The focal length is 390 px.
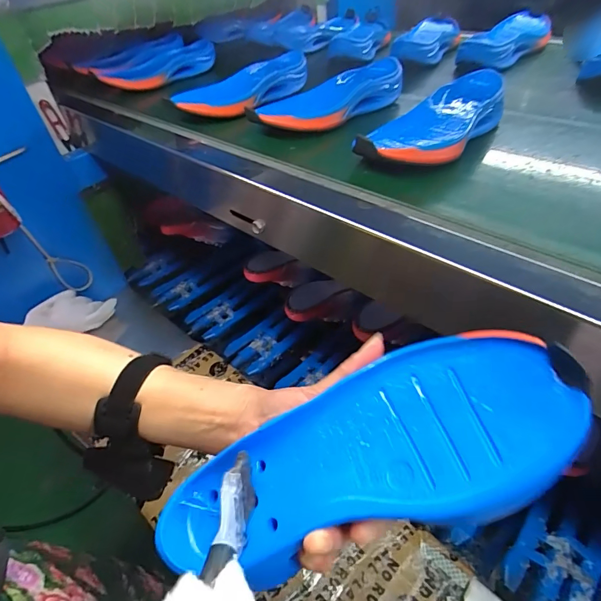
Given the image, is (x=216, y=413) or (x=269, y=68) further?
(x=269, y=68)

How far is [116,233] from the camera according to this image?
3.089 ft

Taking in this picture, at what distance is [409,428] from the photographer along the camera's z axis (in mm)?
226

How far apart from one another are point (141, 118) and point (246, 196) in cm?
30.1

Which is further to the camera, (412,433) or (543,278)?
(543,278)

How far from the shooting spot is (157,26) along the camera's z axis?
0.776 metres

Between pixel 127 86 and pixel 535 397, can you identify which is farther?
pixel 127 86

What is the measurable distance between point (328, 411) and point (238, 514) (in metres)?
0.078

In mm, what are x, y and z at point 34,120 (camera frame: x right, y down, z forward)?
(-458, -309, 677)

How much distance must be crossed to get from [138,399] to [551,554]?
0.545 m

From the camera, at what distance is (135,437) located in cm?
31.3

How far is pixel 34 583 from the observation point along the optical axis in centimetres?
29.0

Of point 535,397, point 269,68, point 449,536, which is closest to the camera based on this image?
point 535,397

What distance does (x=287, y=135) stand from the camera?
1.655 feet

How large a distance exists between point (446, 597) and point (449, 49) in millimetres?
831

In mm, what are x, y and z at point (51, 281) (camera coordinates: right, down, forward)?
(-492, -38, 779)

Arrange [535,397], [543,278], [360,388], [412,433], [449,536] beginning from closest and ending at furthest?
[535,397] < [412,433] < [360,388] < [543,278] < [449,536]

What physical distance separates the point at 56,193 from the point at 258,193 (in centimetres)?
53.9

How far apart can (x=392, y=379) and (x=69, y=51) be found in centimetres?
89.6

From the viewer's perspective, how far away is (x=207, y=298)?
0.927m

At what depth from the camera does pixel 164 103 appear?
571mm

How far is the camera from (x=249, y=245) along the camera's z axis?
1026mm

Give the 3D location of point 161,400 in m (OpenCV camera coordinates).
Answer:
(-0.108, 0.077, 0.306)
